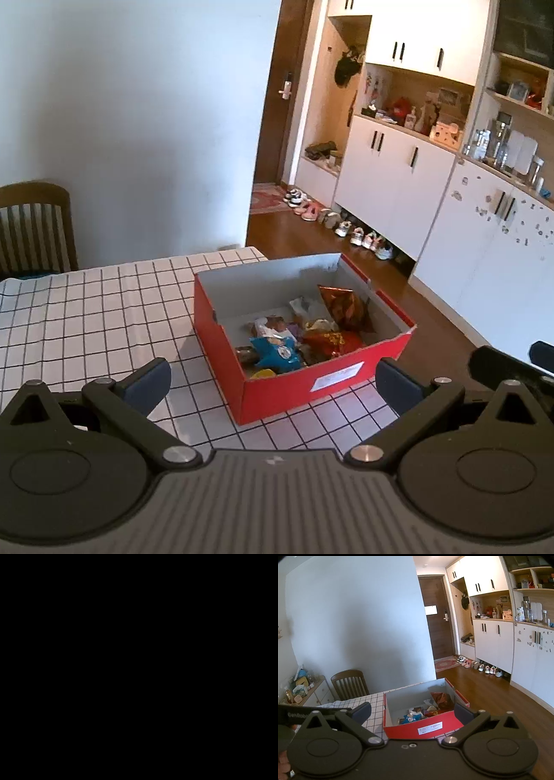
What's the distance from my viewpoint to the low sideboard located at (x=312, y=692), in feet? 3.1ft
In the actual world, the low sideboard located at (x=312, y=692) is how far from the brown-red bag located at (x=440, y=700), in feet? 3.8ft
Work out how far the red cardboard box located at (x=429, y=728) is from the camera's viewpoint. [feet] 1.2ft
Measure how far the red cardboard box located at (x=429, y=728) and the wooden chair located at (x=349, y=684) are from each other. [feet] 3.9ft
